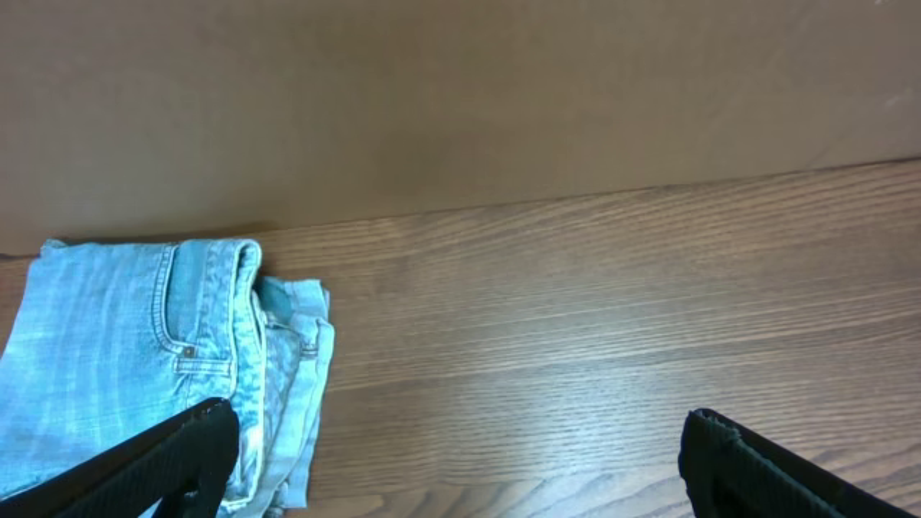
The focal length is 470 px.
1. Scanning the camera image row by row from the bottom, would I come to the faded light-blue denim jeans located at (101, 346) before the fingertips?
No.
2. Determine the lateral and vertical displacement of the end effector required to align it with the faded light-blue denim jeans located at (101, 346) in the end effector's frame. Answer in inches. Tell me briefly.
You'd move 12.0 inches to the left and 6.5 inches down.
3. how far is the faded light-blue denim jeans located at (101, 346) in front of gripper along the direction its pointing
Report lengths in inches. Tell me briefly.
9.8 inches.
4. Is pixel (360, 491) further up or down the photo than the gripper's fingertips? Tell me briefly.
Pixel (360, 491) is further down in the photo.
